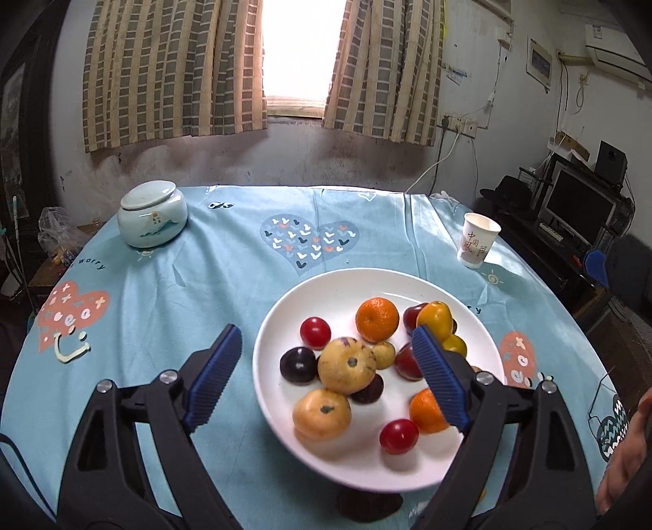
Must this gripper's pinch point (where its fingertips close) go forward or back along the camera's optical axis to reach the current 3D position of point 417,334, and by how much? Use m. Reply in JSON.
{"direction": "back", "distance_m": 0.019}

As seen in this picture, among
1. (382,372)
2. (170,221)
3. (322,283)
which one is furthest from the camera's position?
(170,221)

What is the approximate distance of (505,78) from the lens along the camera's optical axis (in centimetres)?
78.7

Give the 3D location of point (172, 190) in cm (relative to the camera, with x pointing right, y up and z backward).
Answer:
(-26.2, 11.7, -36.0)

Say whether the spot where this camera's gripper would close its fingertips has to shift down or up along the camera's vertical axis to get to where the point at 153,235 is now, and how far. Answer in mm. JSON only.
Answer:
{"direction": "up", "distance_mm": 72}

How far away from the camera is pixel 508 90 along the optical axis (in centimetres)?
82.3

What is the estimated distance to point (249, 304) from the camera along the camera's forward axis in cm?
28.5

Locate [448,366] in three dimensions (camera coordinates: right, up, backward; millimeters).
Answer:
(46, -41, -80)

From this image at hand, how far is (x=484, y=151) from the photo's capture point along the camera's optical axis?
1.030 meters

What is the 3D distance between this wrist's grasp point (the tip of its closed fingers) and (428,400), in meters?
0.126

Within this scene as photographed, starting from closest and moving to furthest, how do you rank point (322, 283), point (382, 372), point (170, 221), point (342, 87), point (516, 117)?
point (382, 372) < point (322, 283) < point (170, 221) < point (342, 87) < point (516, 117)

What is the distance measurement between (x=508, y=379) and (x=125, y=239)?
605mm

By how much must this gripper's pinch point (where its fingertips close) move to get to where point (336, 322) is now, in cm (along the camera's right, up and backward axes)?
(1.2, -3.7, -14.6)

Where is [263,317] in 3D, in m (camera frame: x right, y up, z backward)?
(-0.070, -0.067, -0.273)

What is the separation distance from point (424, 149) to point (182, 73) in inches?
41.47

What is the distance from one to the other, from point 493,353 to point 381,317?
0.143 metres

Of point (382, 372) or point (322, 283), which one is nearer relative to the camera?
point (382, 372)

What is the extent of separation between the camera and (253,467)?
14.4 cm

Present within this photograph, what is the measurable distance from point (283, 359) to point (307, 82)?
3.222 ft

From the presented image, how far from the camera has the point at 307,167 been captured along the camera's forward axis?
1.006 metres

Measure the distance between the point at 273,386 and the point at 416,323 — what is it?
160mm

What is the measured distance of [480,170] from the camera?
3.564 ft

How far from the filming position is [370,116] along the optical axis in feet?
2.552

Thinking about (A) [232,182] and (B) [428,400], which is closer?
(B) [428,400]

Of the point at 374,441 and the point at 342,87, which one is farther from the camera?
the point at 342,87

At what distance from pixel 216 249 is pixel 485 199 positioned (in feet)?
4.405

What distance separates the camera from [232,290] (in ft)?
0.972
